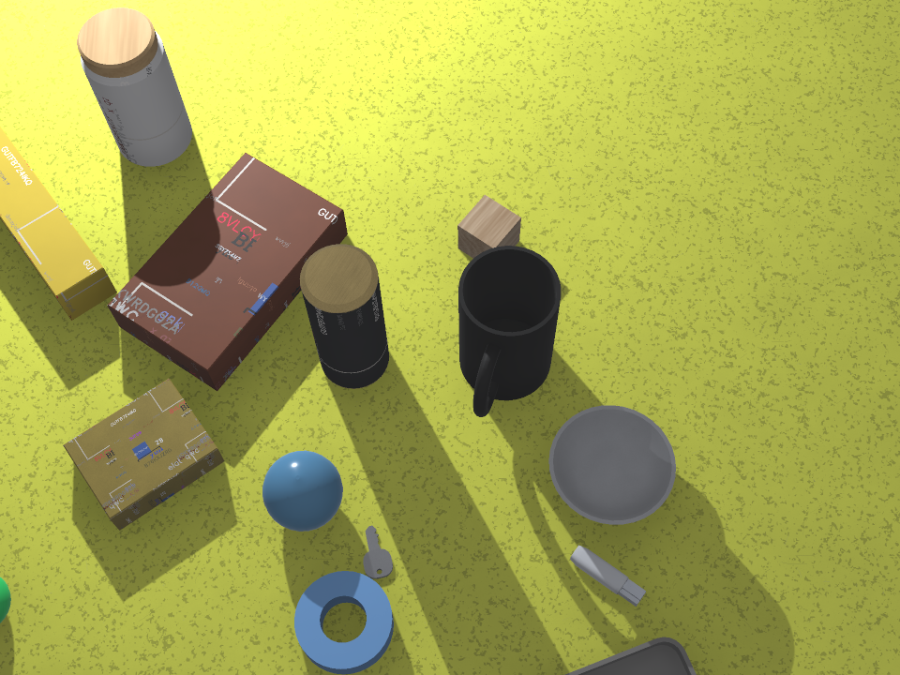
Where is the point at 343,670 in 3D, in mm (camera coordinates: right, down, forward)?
(-72, 225, 803)

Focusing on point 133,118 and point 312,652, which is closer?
point 312,652

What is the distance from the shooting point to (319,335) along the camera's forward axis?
2.745 ft

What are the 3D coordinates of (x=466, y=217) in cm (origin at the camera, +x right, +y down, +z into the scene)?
(1.3, -9.5, 93.4)

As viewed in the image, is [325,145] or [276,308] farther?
[325,145]

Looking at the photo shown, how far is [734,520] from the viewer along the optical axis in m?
0.859

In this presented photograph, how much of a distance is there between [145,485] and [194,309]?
0.452 ft

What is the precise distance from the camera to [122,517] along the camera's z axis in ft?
2.781

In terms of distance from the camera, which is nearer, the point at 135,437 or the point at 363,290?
the point at 363,290

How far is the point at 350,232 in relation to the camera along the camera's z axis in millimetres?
970

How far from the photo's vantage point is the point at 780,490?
2.849 ft

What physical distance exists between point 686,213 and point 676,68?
148 mm

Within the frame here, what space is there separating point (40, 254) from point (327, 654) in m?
0.381

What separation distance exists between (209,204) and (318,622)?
34.0cm

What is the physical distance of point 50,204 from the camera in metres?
0.938

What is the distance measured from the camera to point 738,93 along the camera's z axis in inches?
40.44

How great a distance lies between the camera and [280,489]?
81.8 centimetres
